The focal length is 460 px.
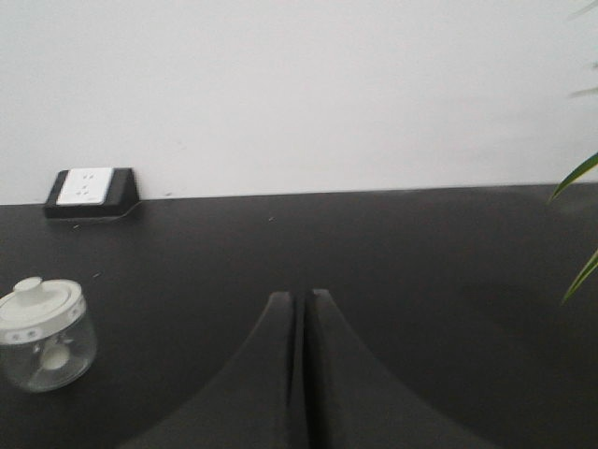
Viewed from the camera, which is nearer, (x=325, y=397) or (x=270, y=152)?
(x=325, y=397)

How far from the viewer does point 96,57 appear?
2.720ft

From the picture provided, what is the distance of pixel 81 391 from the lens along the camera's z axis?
0.43 m

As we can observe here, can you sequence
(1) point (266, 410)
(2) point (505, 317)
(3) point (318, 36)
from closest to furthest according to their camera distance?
1. (1) point (266, 410)
2. (2) point (505, 317)
3. (3) point (318, 36)

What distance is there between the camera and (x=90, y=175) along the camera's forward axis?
88.5 cm

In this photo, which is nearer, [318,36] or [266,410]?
[266,410]

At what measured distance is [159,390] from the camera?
0.43m

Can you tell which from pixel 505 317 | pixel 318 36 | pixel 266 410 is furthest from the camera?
pixel 318 36

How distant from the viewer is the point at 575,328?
474mm

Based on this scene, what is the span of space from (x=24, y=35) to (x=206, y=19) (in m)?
0.33

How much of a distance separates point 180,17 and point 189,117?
0.565 ft

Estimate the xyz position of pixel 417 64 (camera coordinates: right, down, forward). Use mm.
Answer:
(211, -256, 818)

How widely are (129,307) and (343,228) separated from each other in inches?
13.25

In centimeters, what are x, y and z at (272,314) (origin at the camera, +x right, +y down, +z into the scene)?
(-0.6, 2.5, 10.6)

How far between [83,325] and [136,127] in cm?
52.4

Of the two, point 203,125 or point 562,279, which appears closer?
point 562,279

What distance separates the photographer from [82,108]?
86.9cm

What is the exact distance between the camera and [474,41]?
2.633 feet

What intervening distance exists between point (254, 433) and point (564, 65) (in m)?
0.94

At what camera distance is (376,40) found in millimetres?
804

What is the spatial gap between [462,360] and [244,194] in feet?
1.88

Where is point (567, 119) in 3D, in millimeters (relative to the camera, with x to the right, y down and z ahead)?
(501, -166, 862)

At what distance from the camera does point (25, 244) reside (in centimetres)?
75.9
